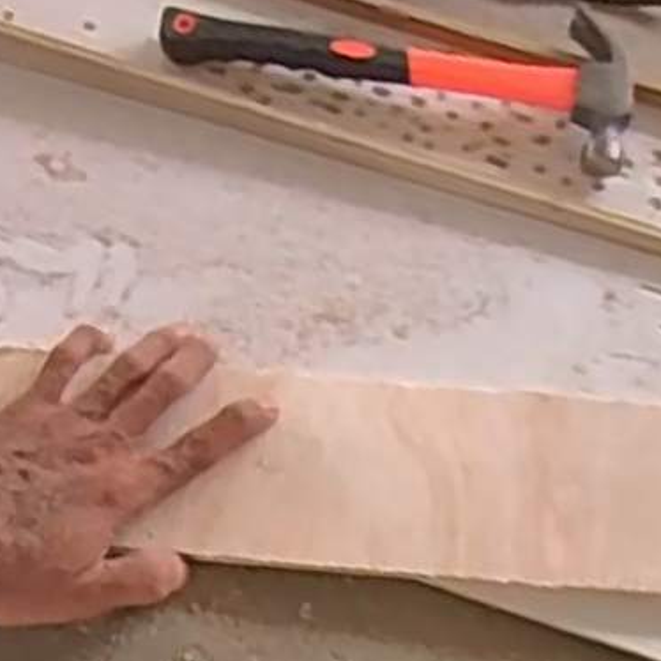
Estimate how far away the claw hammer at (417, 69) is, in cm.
74.4
